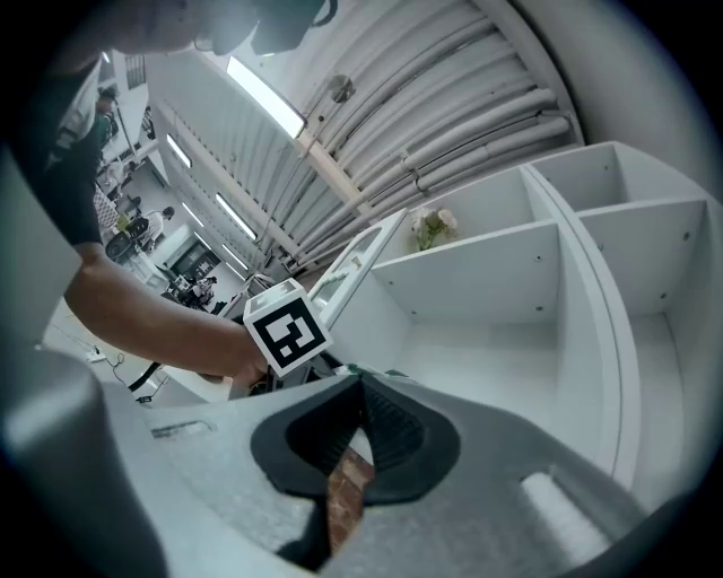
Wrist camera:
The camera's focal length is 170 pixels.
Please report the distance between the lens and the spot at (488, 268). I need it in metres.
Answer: 0.263 metres
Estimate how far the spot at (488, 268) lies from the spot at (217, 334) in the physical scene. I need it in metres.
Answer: 0.399 metres
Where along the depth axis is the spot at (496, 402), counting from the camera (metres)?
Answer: 0.241 metres
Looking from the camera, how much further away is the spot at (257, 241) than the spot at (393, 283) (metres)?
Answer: 2.815 metres
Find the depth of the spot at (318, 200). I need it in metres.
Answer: 2.208 metres
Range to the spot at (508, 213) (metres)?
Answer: 0.405 metres
